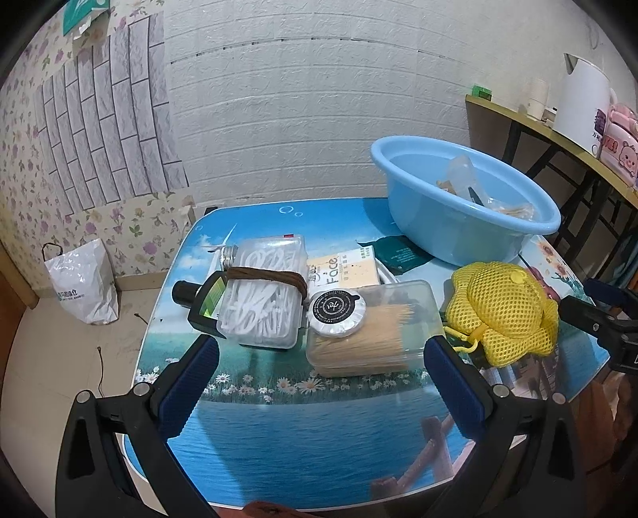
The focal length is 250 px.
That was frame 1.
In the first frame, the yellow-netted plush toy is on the right.
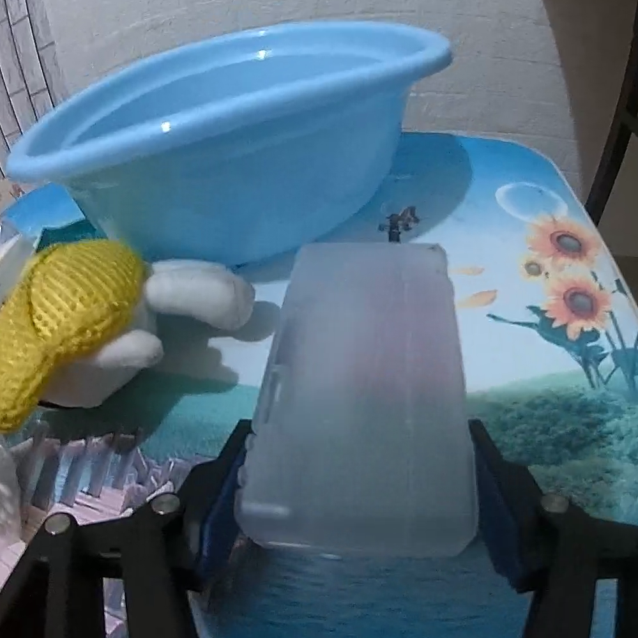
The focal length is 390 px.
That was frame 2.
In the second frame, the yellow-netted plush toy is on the left.
